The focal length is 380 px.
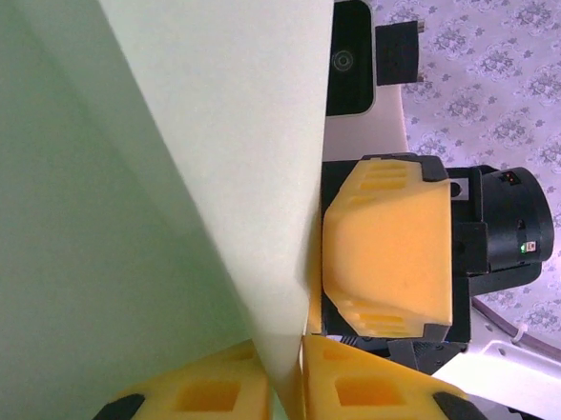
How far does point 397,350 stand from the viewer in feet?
0.750

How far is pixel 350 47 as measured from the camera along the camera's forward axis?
5.86 inches

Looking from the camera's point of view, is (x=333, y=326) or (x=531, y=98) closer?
(x=333, y=326)

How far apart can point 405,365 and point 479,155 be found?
508mm

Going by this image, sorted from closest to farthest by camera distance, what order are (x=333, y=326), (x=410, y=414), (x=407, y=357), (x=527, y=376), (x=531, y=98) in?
(x=410, y=414) → (x=333, y=326) → (x=407, y=357) → (x=527, y=376) → (x=531, y=98)

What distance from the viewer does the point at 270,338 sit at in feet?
0.240

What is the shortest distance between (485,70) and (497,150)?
5.15 inches

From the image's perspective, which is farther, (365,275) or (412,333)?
(412,333)

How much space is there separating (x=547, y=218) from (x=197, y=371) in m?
0.201

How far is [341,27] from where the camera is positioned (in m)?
0.148

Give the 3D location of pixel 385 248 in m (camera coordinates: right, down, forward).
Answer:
(0.022, 0.008, 0.077)

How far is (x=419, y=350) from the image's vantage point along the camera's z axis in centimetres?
24.4

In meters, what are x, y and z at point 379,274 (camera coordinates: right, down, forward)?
(0.020, 0.013, 0.076)

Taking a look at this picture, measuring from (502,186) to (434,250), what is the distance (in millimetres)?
151

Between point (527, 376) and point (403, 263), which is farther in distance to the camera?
point (527, 376)

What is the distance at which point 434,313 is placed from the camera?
0.260 feet

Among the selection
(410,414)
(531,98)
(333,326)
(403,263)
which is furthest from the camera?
(531,98)

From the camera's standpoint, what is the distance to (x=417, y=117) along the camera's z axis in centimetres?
64.1

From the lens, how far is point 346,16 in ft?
0.477

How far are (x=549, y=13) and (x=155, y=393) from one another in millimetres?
756

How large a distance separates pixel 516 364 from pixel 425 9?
57.1cm

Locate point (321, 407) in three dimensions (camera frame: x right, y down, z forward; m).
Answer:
(0.006, 0.031, 0.059)

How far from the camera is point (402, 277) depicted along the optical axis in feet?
0.254
